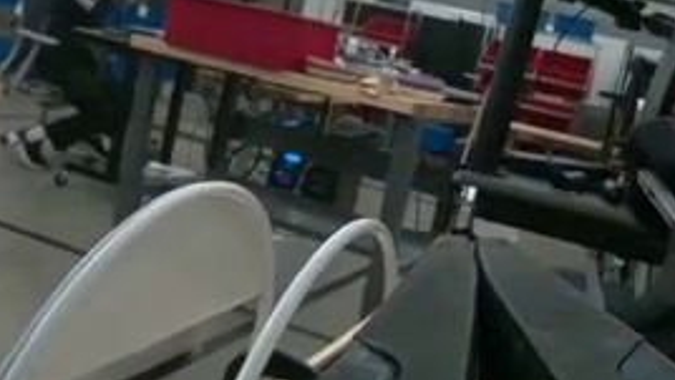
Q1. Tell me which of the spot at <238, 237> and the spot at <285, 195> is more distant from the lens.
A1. the spot at <285, 195>

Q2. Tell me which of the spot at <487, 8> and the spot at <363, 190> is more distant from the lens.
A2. the spot at <487, 8>

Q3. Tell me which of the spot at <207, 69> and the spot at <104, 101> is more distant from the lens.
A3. the spot at <104, 101>

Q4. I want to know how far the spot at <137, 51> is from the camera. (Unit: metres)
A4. 3.21 m

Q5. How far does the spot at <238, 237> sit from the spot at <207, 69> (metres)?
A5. 2.84 m

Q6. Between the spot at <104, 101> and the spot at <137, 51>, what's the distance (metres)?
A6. 1.73 m

